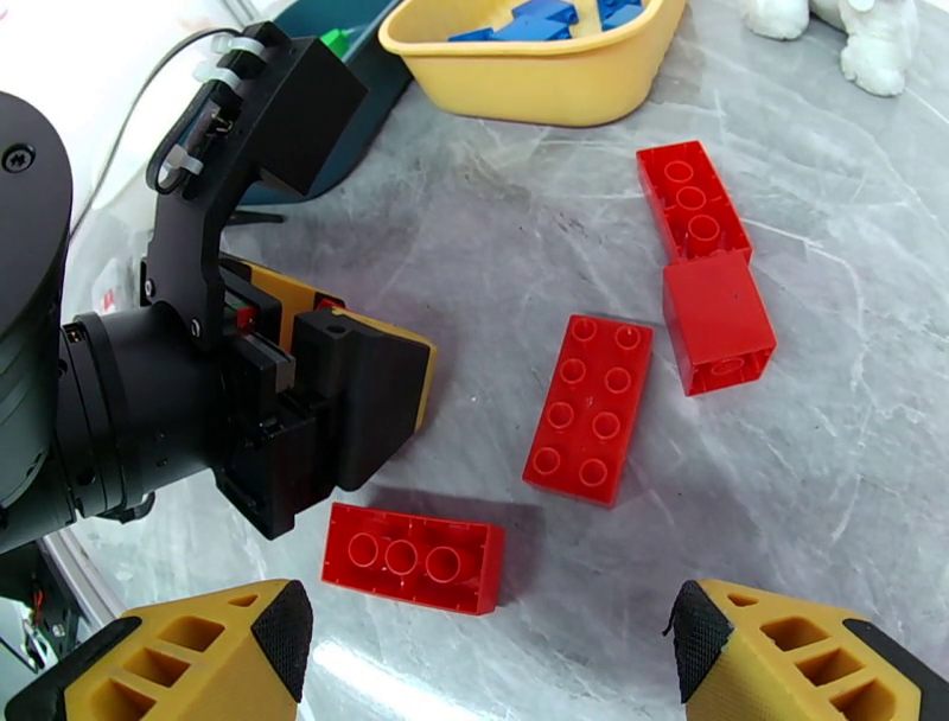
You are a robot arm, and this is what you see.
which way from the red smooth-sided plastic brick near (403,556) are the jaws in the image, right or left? Right.
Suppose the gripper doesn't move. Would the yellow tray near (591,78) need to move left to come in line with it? Yes.
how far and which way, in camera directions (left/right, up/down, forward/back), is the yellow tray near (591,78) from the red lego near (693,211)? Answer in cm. Left by 3.4 centimetres; up by 7.2 centimetres; forward by 2.0 centimetres.
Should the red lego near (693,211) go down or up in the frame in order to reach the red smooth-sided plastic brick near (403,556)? Down.
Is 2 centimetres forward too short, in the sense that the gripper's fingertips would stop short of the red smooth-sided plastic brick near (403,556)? Yes.
